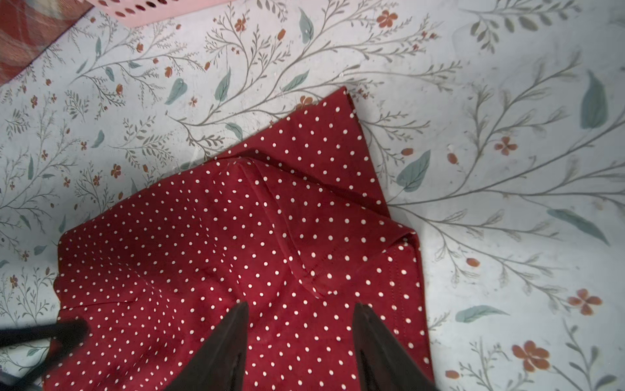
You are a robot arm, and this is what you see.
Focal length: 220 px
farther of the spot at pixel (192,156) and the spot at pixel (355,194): spot at pixel (192,156)
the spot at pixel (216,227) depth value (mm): 218
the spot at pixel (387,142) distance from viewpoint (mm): 181
